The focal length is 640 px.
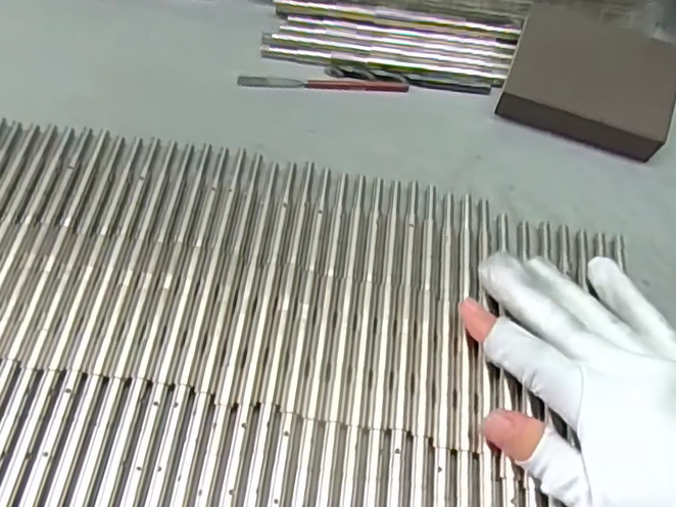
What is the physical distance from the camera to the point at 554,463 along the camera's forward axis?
0.867 feet

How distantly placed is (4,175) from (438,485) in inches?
10.73

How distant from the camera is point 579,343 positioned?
28.6 centimetres

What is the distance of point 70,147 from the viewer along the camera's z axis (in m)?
0.357

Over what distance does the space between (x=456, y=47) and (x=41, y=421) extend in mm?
327

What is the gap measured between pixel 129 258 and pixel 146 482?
0.111 metres

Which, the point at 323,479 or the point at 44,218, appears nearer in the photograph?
the point at 323,479

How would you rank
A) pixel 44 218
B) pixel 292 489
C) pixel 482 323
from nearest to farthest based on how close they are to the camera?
pixel 292 489
pixel 482 323
pixel 44 218

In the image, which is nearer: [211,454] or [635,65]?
[211,454]

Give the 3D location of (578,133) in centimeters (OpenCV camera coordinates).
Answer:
(14.5, -7.3, 38.5)

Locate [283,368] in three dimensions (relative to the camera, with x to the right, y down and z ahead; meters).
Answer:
(-0.026, 0.054, 0.297)

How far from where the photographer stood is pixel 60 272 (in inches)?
12.41

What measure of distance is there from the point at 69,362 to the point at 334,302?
127 millimetres

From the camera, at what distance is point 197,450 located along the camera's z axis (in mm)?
276

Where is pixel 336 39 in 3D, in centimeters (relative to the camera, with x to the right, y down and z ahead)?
(-0.1, -14.1, 41.9)

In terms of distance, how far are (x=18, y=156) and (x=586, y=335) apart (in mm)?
309

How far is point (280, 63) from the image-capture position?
40.8cm

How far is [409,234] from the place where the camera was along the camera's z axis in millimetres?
342

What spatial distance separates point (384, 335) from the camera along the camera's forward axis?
1.016 feet

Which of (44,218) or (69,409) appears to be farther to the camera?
(44,218)

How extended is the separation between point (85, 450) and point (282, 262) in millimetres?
125

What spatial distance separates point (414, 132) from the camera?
1.255 feet

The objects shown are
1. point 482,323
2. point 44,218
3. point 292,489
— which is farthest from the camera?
point 44,218
